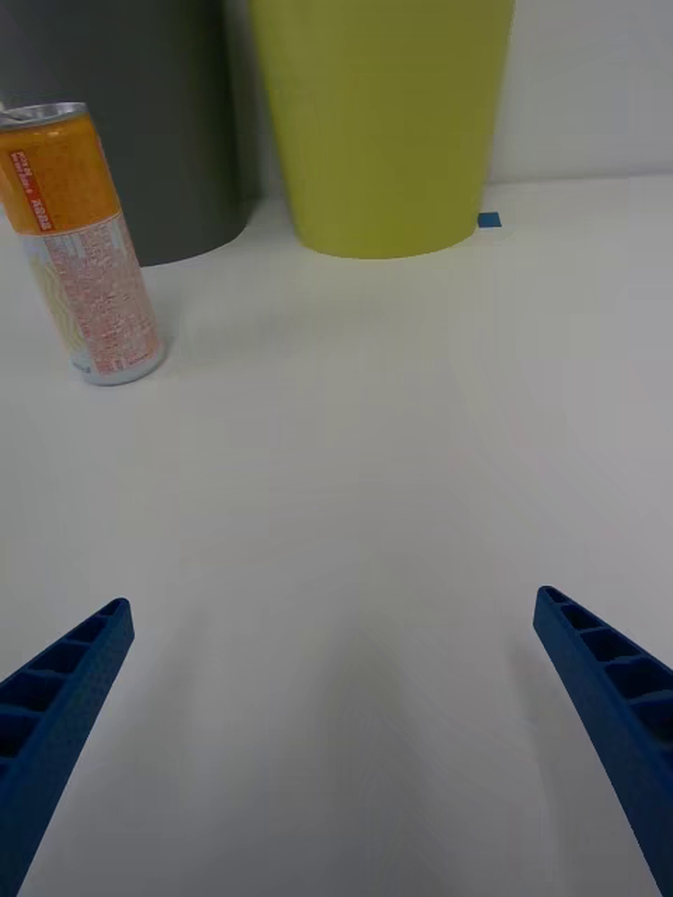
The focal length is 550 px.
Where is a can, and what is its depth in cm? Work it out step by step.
Position in the image: (55, 178)
Opposite edges: (28, 258), (126, 227)
Size in pixels = sqrt((126 - 28)**2 + (258 - 227)**2) = 103 px
True size ~ 4.9 cm
Distance from the camera = focal length * true size / size in pixels = 550 * 4.9 / 103 = 26.2 cm
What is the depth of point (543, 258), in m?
0.406
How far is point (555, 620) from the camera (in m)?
0.127
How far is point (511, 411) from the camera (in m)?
0.267
